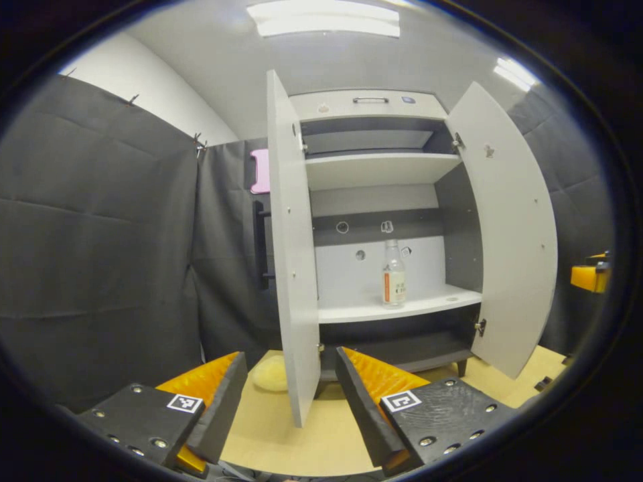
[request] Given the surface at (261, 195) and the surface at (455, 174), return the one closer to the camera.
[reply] The surface at (455, 174), by the look of it.
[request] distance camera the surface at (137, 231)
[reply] Its depth is about 65.2 cm.
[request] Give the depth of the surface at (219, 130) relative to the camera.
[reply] I'd estimate 231.0 cm.
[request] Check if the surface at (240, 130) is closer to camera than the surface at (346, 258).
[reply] no
